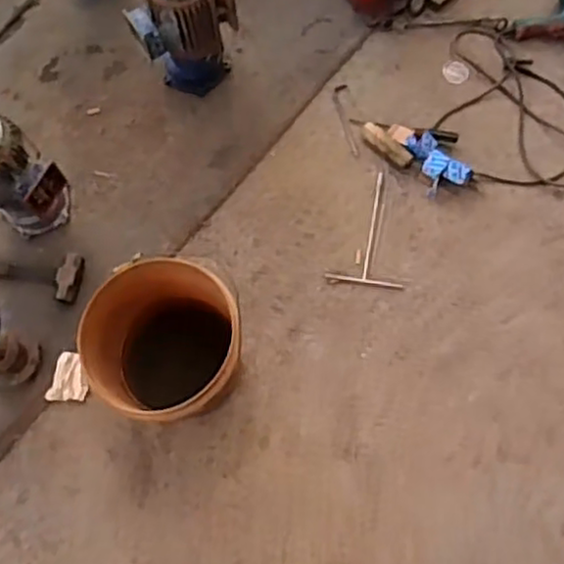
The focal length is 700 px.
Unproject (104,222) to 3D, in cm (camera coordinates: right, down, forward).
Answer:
(-44.1, -14.8, 172.0)

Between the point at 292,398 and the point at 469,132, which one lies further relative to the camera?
the point at 469,132

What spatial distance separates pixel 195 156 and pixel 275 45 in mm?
395

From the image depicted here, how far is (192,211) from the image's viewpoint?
1749mm

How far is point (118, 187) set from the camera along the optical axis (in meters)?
1.78

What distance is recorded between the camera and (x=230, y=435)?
1613 mm

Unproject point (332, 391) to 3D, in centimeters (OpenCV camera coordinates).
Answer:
(11.4, 24.7, 161.2)

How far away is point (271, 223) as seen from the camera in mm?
1734

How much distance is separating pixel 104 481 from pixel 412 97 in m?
1.24

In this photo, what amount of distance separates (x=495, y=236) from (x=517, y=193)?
16.7cm

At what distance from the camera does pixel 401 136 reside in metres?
1.76

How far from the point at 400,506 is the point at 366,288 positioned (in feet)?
1.63

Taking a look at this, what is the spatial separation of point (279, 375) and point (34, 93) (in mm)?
1013

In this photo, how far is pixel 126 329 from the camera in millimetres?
1432

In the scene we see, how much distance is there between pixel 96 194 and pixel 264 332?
22.18 inches

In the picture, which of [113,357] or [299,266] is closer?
[113,357]

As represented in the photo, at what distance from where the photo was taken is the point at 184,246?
173.4cm

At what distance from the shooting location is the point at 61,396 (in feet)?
5.27

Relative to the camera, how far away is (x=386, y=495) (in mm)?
1562

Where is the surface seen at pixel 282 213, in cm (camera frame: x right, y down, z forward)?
(0.1, -17.1, 174.1)

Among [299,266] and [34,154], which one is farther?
[299,266]
